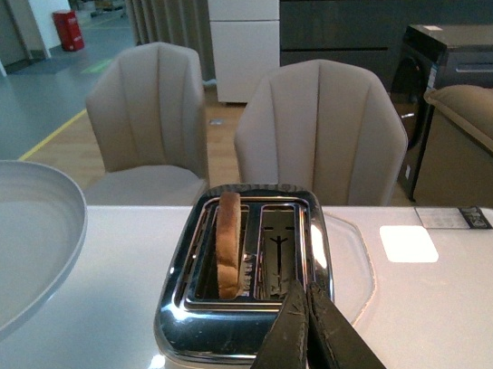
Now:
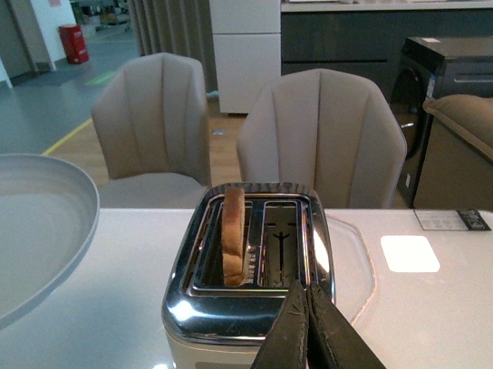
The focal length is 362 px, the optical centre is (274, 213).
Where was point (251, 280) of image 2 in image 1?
[247, 293]
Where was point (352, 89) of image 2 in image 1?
[353, 81]
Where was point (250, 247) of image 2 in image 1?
[246, 256]
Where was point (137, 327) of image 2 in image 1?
[132, 331]
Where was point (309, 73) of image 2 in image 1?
[308, 64]
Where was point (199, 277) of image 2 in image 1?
[193, 288]
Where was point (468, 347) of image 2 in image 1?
[469, 351]
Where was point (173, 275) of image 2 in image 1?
[166, 286]
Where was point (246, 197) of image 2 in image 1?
[243, 201]
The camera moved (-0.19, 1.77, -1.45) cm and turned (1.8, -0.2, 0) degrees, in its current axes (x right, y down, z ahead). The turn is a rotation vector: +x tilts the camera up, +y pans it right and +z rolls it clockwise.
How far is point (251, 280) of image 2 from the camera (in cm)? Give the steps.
In image 1: (247, 293)
Lens distortion: small
Corrected for the turn = (247, 293) rotated by (-1.8, 0.2, 0) degrees = (248, 305)
Parallax in y = 305 - 280 = 25 px
Pixels from centre = 305 - 213 = 92 px
Depth = (focal length * move down - pixels from centre * move ahead) / parallax = (362 * 1.77 - 92 * (-1.45)) / 25 = (640.74 - (-133.4)) / 25 = 774.14 / 25 = 31.0 cm
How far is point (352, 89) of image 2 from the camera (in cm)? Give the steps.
In image 1: (353, 81)
Lens distortion: small
Corrected for the turn = (353, 81) rotated by (-1.8, 0.2, 0) degrees = (353, 94)
Parallax in y = 94 - 89 = 5 px, too small to triangulate
Estimated depth ≈ 108.4 cm
